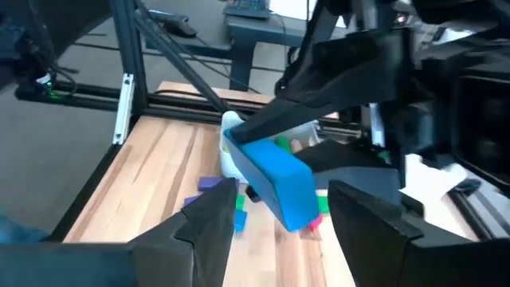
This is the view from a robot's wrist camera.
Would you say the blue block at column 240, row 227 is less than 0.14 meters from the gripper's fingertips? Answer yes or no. No.
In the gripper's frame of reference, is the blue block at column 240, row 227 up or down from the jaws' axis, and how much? Down: 0.217 meters.
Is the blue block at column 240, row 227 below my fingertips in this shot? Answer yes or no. Yes.
